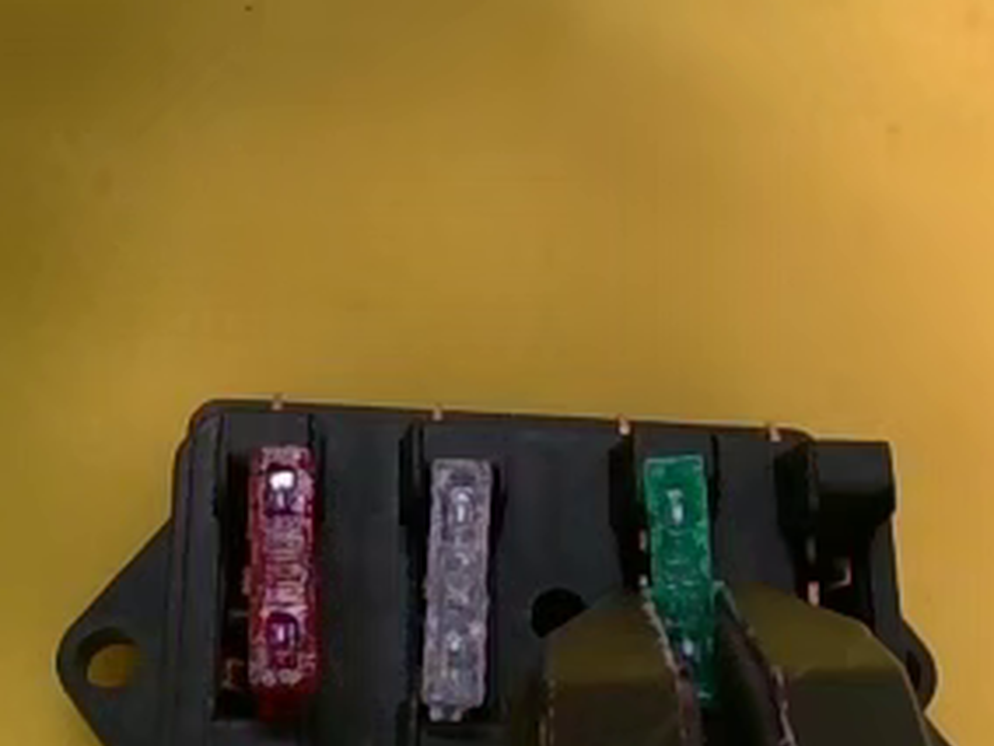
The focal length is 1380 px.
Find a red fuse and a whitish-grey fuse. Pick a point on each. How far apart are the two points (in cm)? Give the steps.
Red fuse: at (281, 474), depth: about 11.6 cm
Whitish-grey fuse: at (453, 667), depth: about 11.5 cm
Difference across the image: about 2.2 cm
Depth difference = 11.6 - 11.5 = 0.1 cm
Straight-line distance = sqrt(difference across the image^2 + depth difference^2) = sqrt(2.2^2 + 0.1^2) = 2.2 cm
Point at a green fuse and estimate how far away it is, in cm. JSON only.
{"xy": [680, 551], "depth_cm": 10.9}
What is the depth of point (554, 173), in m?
0.15
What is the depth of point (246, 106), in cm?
14.1
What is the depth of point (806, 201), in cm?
15.3
